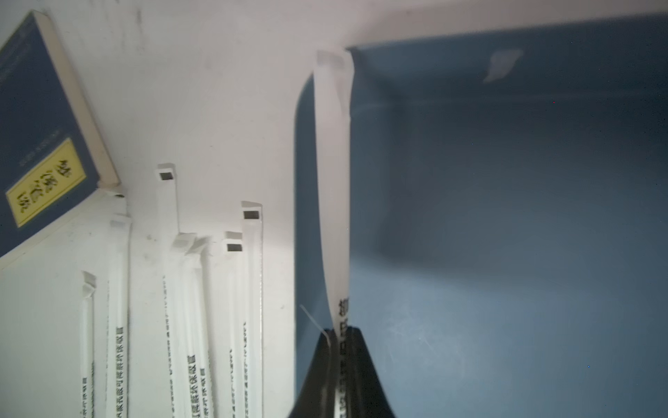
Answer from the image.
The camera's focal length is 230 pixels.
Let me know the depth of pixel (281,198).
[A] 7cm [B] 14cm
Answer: B
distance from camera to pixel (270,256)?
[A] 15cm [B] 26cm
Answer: A
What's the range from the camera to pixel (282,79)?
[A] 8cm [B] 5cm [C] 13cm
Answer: C
